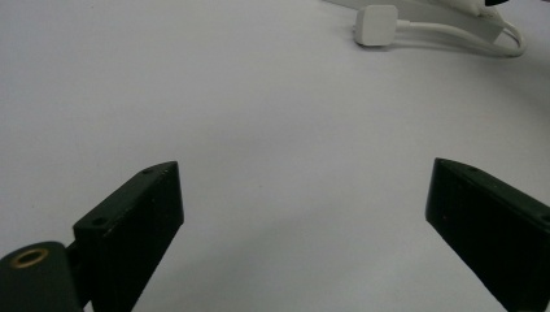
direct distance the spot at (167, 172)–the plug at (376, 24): 0.261 m
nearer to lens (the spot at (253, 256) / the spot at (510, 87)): the spot at (253, 256)
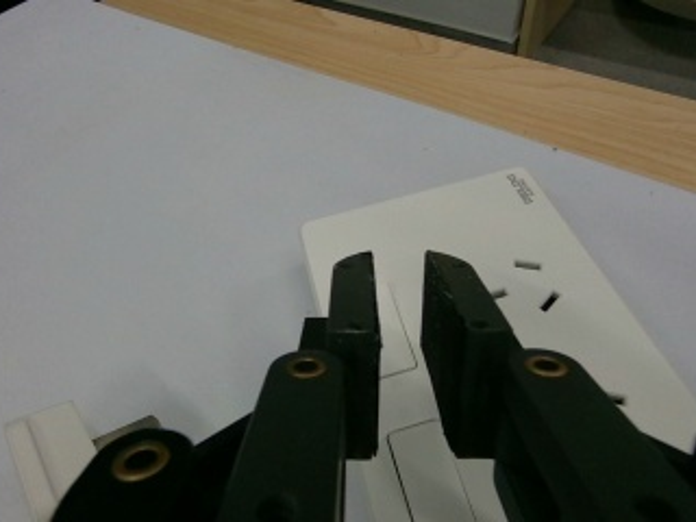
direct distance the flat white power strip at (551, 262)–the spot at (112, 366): 0.152 m
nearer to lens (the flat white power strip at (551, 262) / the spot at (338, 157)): the flat white power strip at (551, 262)
